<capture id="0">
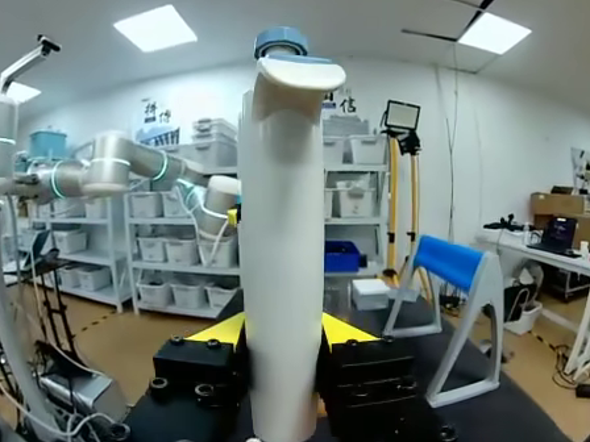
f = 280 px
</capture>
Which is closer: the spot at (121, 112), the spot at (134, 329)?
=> spot at (134, 329)
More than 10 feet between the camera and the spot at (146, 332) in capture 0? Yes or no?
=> No
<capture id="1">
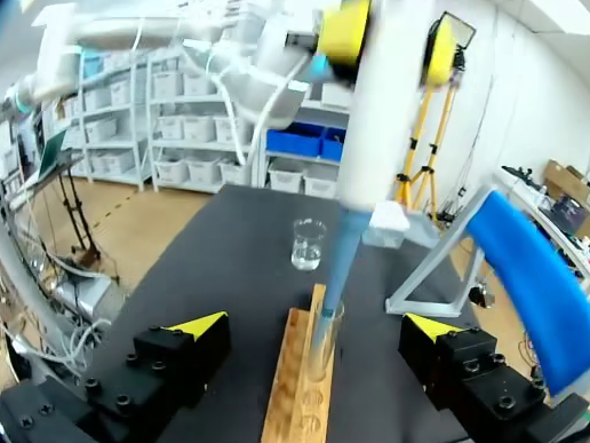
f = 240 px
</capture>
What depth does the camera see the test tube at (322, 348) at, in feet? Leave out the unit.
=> 0.6
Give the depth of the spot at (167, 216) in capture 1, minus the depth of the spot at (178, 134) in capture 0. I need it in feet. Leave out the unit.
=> -2.6
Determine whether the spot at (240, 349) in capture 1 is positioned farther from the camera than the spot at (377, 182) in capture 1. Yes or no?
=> Yes
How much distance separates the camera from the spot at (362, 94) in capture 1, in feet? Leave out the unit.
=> 0.3
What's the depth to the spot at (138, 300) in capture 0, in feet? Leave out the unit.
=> 7.7
